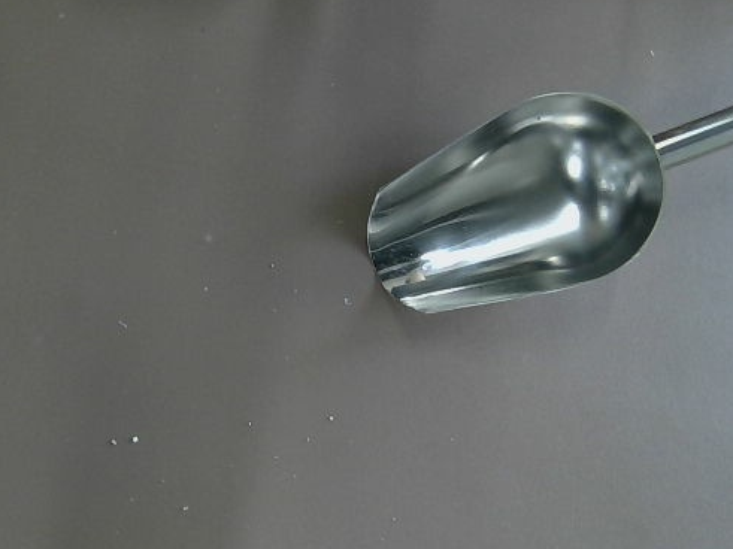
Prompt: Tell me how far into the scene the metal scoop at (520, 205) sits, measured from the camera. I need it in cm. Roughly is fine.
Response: The depth is 35 centimeters.

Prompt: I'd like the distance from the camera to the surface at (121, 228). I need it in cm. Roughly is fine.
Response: The surface at (121, 228) sits about 37 centimeters away.

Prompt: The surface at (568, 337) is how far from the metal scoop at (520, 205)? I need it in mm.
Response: Close to 79 millimeters.

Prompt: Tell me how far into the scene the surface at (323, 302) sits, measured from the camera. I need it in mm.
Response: The camera is 368 millimeters from the surface at (323, 302).

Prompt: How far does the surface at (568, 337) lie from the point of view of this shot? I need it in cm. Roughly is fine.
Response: 37 centimeters, roughly.

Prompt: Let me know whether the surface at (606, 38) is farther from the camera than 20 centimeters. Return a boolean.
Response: true

